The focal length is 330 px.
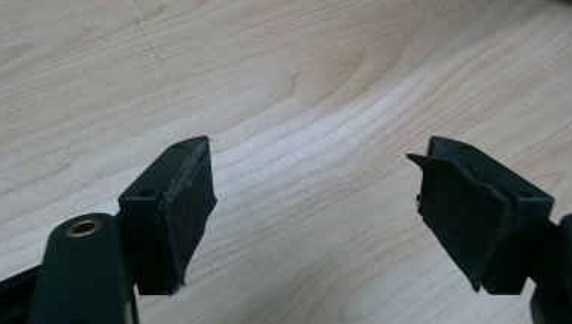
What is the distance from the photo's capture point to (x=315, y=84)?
0.20 meters

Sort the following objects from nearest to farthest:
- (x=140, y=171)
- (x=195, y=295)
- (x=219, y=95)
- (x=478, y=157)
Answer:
1. (x=478, y=157)
2. (x=195, y=295)
3. (x=140, y=171)
4. (x=219, y=95)

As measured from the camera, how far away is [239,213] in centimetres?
16.1

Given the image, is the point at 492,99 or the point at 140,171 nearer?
the point at 140,171

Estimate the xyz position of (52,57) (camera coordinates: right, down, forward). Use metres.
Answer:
(-0.141, -0.063, 0.203)

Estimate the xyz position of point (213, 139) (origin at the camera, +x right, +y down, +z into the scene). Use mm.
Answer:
(-39, -12, 181)

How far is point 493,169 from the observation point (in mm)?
82

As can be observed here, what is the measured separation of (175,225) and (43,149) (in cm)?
13.9

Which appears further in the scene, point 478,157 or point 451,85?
point 451,85

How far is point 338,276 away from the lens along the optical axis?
0.15 m

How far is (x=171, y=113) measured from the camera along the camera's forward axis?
0.617 ft

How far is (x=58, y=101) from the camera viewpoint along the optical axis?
0.615ft

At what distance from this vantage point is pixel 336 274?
0.15m

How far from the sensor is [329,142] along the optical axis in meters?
0.18

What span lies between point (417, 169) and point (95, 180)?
6.60 inches

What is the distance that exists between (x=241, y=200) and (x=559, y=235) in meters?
0.13

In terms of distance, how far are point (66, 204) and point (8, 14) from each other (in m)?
0.15

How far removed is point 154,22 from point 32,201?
13.3cm

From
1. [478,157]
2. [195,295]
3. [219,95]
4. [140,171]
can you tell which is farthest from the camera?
[219,95]

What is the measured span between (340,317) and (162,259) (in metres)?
0.10

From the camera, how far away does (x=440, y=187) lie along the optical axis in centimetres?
9.4

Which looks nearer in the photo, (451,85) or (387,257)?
(387,257)

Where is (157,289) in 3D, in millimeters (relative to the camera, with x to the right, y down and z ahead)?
(-30, 30, 78)
